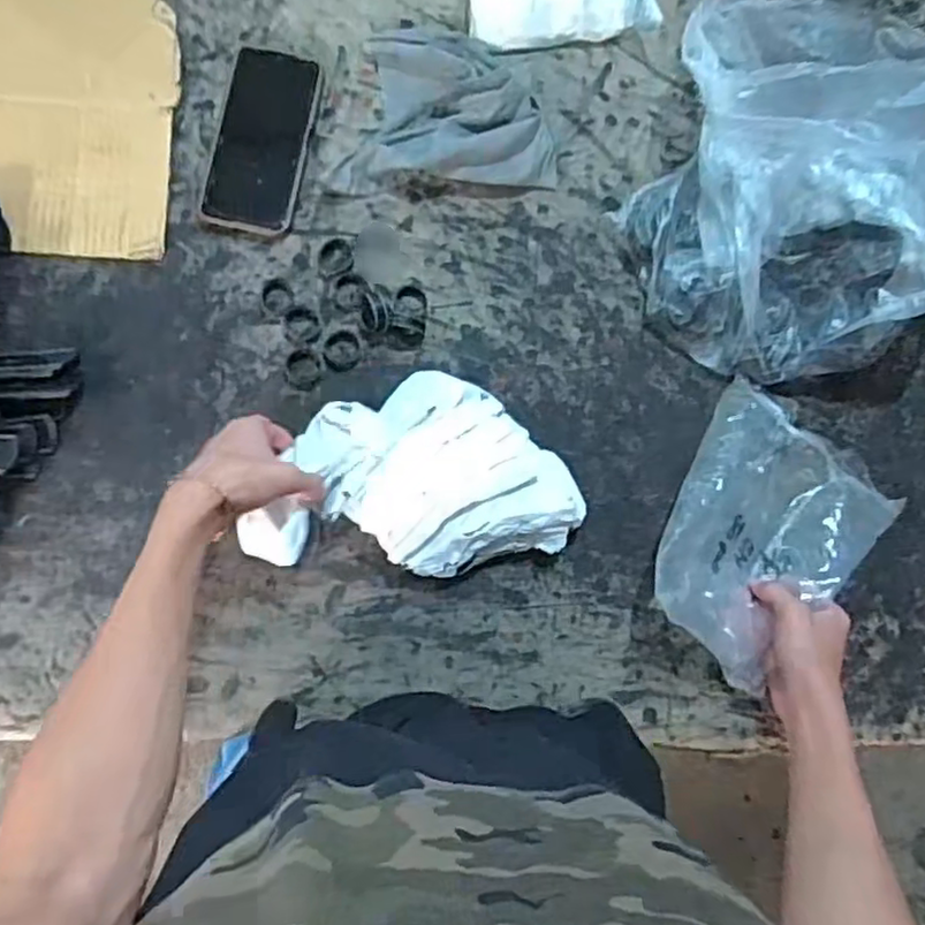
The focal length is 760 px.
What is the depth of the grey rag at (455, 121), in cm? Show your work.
Endpoints: (325, 178), (556, 178)
Physical span ≈ 20.2 cm
Apparent span = 556 - 325 = 231 px
Depth = focal length * physical span / apparent span = 760 * 20.2 / 231 = 66.5 cm
